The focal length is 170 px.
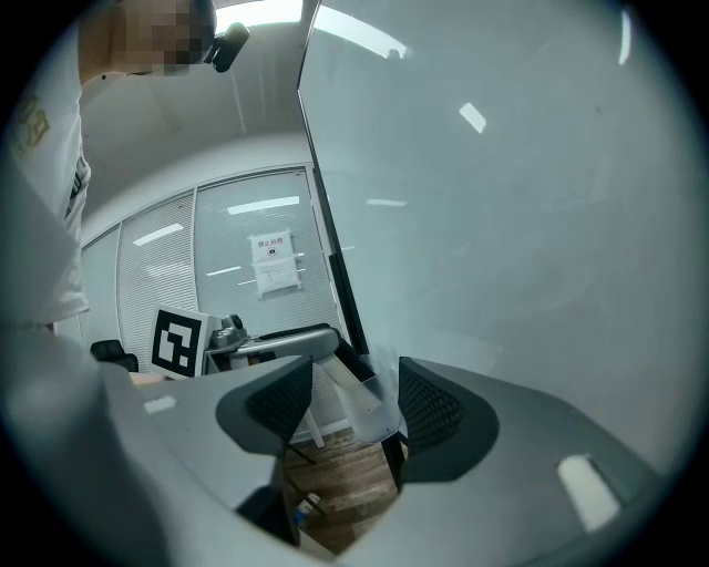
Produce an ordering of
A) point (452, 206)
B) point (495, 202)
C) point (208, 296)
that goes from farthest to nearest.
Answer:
point (208, 296) → point (452, 206) → point (495, 202)

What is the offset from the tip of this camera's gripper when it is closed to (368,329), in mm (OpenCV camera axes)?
(26, 17, 132)

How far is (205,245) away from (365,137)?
1.540 m

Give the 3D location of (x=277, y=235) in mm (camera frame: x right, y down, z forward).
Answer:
(-615, -367, 1230)

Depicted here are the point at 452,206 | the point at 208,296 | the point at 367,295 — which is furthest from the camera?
the point at 208,296

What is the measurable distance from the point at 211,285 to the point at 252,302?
372 millimetres

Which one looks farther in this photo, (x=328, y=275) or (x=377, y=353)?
(x=328, y=275)

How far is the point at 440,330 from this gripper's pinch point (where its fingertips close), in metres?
0.074

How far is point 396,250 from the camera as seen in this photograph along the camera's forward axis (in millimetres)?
145

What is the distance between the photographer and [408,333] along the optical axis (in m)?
0.155

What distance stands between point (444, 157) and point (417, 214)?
42 millimetres

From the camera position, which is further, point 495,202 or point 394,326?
point 394,326

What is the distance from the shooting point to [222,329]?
152 millimetres

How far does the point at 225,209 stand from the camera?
1146mm

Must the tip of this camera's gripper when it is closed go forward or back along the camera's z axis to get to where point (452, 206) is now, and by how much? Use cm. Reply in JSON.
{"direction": "back", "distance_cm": 2.1}

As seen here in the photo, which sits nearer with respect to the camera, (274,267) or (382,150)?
(382,150)

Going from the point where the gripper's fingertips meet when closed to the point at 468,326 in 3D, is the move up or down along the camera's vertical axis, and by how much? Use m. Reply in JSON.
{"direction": "up", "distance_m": 0.025}

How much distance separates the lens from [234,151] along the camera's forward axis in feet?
3.960

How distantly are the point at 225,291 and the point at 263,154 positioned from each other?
133.6 centimetres

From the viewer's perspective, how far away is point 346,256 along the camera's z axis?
25.3cm

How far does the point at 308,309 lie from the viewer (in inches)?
48.36

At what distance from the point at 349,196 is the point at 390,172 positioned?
0.280 ft

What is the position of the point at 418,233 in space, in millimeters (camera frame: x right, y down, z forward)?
(46, -36, 116)

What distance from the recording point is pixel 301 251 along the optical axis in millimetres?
1273

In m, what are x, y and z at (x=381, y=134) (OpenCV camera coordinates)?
(0.023, -0.127, 0.116)

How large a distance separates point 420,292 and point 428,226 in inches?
2.05

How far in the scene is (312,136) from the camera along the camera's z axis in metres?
0.273
